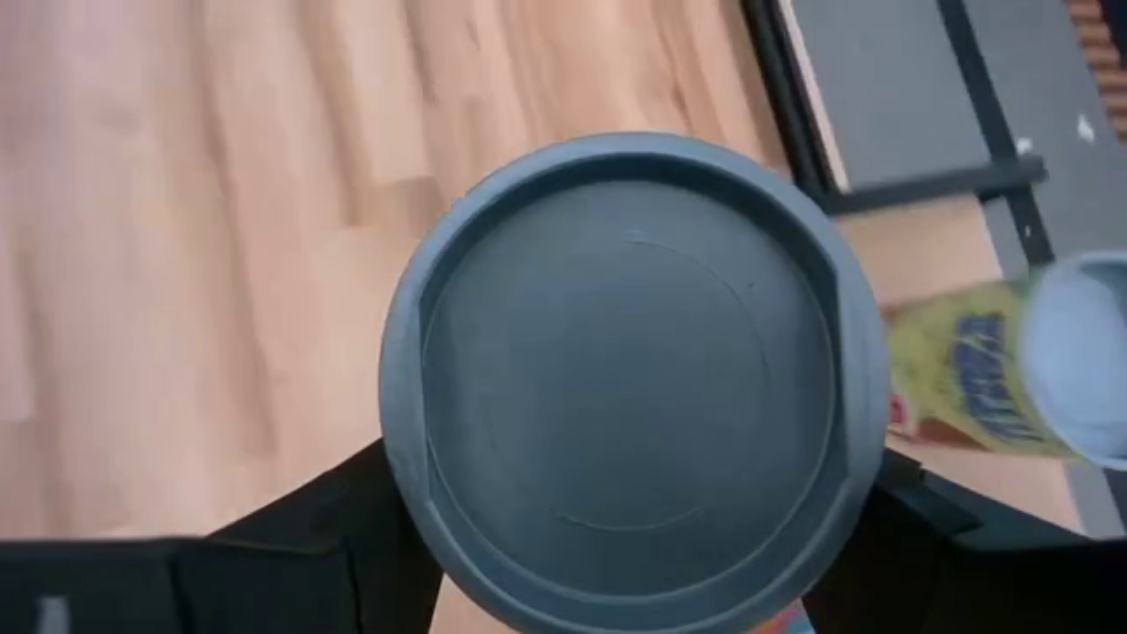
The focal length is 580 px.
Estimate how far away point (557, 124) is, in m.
0.41
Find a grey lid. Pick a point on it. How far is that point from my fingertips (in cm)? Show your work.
Where the fingertips would meet: pixel (616, 417), depth ≈ 10.9 cm
Grey lid: pixel (627, 381), depth ≈ 9.3 cm
Forward = object depth - fingertip depth = 9.3 - 10.9 = -1.6 cm
Right of the fingertips ≈ 0.0 cm
Down from the fingertips ≈ -0.9 cm
Distance = √(forward² + right² + down²) = √((-1.6)² + 0.0² + (-0.9)²) = 1.8 cm
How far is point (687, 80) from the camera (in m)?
0.42
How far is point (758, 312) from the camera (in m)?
0.09
